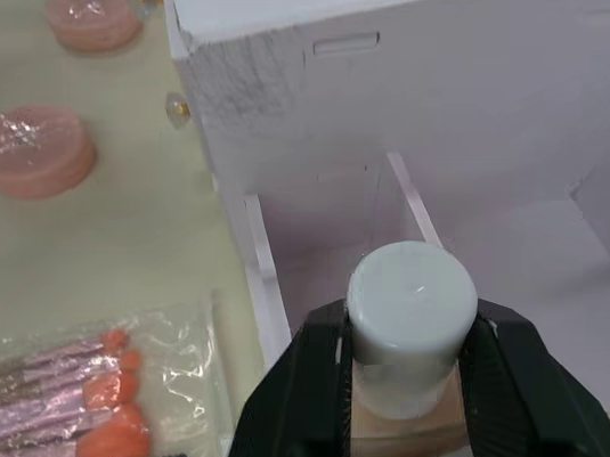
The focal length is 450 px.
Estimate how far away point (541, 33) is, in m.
0.149
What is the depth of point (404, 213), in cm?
17.6
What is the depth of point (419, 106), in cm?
16.0
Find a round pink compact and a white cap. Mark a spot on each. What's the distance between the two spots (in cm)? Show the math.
Round pink compact: at (86, 25), depth: about 29.3 cm
White cap: at (413, 296), depth: about 8.6 cm
Offset in the image plane: about 25.4 cm
Depth offset = 29.3 - 8.6 = 20.7 cm
Distance = sqrt(offset in the image plane^2 + depth offset^2) = sqrt(25.4^2 + 20.7^2) = 32.8 cm
